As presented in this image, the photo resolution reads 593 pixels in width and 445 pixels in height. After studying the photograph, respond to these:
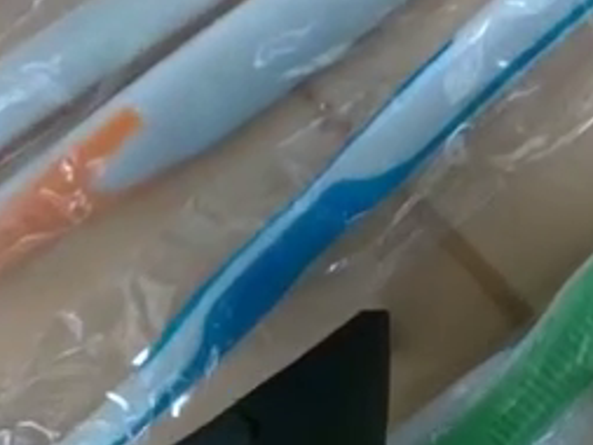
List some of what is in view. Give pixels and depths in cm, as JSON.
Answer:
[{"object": "blue brush", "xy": [467, 106], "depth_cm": 9.8}]

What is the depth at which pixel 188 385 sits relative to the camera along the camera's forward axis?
110 mm

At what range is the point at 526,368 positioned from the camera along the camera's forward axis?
0.300 ft

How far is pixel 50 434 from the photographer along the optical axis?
0.116 m

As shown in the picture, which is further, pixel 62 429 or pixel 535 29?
pixel 62 429

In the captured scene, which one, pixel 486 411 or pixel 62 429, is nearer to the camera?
pixel 486 411

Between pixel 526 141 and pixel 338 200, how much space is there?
26 mm

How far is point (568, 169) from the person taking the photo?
97 millimetres

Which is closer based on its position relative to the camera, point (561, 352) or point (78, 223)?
point (561, 352)

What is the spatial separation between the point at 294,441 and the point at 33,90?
0.208 ft

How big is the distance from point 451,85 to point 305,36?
2.0 centimetres

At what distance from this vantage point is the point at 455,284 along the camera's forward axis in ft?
0.336

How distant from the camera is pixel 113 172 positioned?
10.8 centimetres

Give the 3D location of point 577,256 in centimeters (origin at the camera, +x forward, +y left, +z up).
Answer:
(9.9, -3.8, -0.5)

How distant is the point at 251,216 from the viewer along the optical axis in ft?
0.347

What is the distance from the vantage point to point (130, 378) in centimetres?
11.2

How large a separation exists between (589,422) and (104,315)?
69 mm

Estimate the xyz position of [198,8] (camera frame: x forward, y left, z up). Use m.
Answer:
(0.103, 0.012, 0.028)
